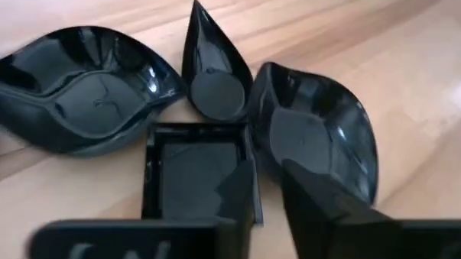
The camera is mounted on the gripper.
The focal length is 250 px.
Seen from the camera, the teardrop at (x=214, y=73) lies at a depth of 7.1 in.
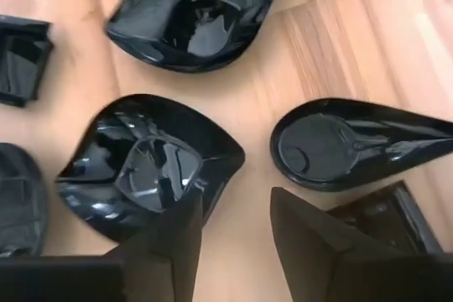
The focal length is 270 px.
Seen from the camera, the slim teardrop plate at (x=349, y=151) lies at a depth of 5.3 in.
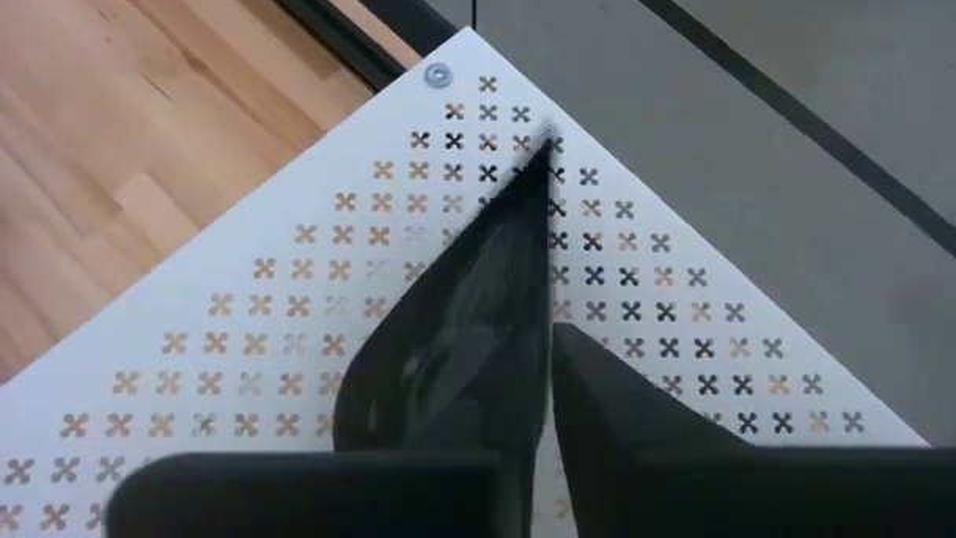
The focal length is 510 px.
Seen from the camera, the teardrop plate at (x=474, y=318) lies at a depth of 5.5 in.
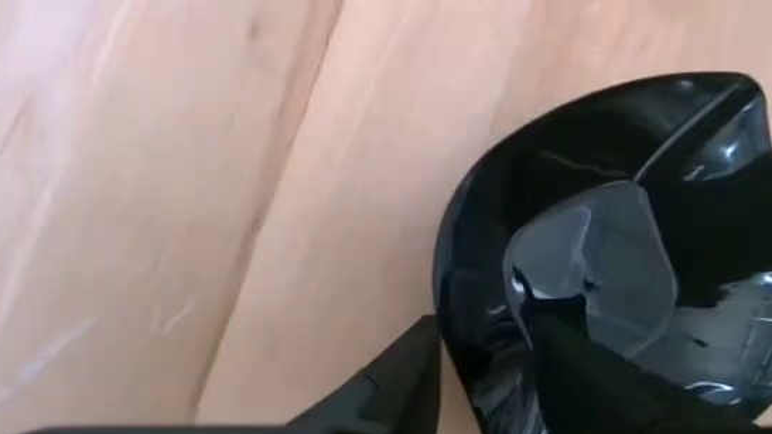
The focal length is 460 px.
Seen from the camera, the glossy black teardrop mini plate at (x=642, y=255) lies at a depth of 4.1 in.
